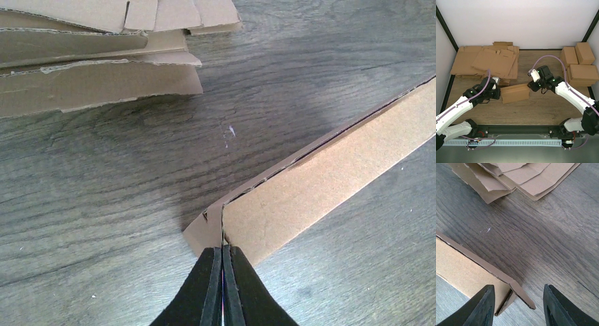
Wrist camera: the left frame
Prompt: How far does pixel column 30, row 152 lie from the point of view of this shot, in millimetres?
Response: 223

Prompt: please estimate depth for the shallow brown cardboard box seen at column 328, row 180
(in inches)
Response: 5.2

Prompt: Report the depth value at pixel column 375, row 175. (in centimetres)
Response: 14.0

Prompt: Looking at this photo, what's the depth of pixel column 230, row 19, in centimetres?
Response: 26.3

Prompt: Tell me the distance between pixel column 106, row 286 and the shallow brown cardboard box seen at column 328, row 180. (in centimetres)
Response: 19.4

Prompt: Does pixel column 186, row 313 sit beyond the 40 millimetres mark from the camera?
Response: yes

